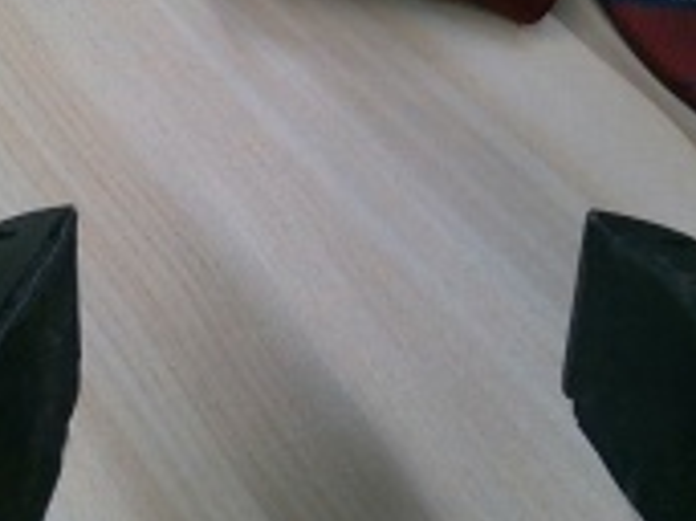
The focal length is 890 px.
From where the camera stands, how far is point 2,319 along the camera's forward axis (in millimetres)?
73

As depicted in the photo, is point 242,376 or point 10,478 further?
point 242,376

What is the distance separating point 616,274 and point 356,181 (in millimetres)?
78

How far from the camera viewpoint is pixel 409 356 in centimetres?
15.7

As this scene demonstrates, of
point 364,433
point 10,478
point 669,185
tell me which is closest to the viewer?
point 10,478

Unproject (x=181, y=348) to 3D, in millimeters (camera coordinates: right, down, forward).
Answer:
(-29, 15, 153)

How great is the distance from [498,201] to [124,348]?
0.073 meters

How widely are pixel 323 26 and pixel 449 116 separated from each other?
3.1cm

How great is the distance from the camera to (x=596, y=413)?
10.0 cm

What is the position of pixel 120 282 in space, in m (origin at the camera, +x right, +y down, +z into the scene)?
(-0.041, 0.004, 0.155)

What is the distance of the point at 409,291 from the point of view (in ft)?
0.527

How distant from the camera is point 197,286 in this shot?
6.16 inches

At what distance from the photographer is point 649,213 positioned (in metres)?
0.170

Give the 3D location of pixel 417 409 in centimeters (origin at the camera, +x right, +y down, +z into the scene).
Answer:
(1.1, 2.5, 15.5)

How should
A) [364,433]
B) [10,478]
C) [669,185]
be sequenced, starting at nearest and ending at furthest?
[10,478]
[364,433]
[669,185]

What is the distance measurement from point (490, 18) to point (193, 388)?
0.094m

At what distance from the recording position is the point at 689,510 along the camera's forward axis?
8.4 cm

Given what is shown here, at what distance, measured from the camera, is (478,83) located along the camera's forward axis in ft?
0.573

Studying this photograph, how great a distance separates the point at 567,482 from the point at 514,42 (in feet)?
0.273

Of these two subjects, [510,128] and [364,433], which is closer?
[364,433]

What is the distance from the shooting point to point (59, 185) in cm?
15.9
